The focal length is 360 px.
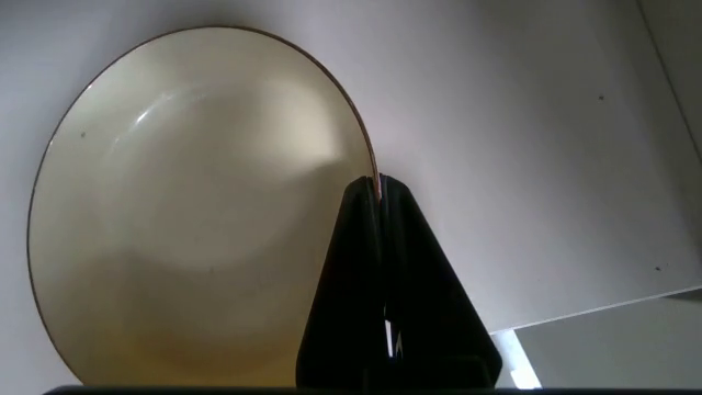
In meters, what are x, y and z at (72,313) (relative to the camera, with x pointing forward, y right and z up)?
(0.139, -0.106, -0.045)

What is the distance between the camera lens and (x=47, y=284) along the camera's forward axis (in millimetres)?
139

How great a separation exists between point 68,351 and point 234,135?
10.1 centimetres

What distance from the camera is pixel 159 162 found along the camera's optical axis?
15.9 cm

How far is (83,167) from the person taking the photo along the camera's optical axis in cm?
15.4

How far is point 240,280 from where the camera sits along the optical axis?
0.499 ft

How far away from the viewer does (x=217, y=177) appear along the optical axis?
0.157 metres

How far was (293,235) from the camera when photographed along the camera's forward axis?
0.498 ft

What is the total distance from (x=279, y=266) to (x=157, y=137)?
0.256 ft

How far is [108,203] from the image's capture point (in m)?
0.156

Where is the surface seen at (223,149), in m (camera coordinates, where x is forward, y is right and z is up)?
(0.157, -0.054, 0.020)

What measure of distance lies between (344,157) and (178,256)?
3.25 inches

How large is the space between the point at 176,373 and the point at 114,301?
3.9cm

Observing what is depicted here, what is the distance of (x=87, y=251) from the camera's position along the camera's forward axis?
15.0cm

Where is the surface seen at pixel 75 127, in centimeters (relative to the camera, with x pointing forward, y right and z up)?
(15.0, -11.3, 2.8)

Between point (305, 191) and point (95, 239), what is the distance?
0.090 m

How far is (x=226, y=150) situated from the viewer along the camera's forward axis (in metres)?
0.157

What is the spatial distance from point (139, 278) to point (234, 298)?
0.135ft
